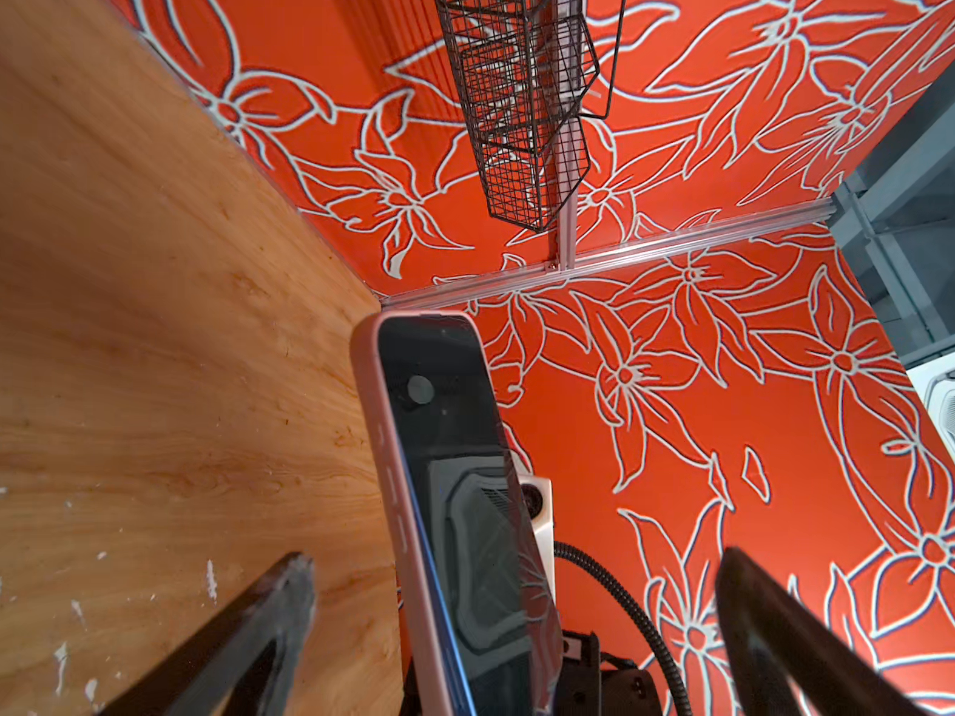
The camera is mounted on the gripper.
Horizontally, the pink phone case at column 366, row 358 is offset from the gripper to the left.
Ignoring sideways offset, the pink phone case is ahead of the fingertips along the approach axis by 2 inches.
